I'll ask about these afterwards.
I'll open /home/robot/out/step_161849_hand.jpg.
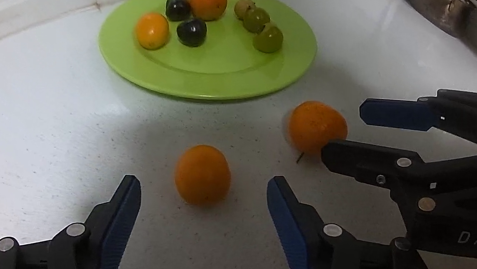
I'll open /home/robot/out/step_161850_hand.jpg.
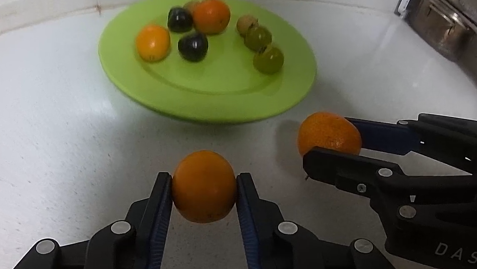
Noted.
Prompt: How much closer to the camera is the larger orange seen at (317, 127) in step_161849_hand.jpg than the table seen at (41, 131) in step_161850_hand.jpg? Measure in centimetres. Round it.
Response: 3 cm.

